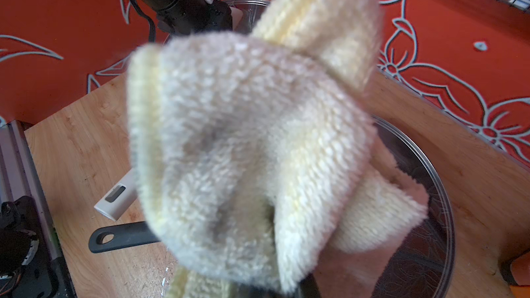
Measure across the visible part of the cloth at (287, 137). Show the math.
Physical span: about 6.3 cm
Opposite edges: (136, 176), (371, 117)
Apparent span = sqrt((371 - 136)^2 + (176 - 117)^2) = 242 px
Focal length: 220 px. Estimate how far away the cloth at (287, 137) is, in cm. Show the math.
Distance from the camera = focal length * physical span / apparent span = 220 * 6.3 / 242 = 5.7 cm
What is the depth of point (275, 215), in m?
0.074
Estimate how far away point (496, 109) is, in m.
0.422
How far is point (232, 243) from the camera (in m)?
0.067
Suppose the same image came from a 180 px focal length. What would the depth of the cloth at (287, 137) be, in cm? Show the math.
Distance from the camera = focal length * physical span / apparent span = 180 * 6.3 / 242 = 4.7 cm
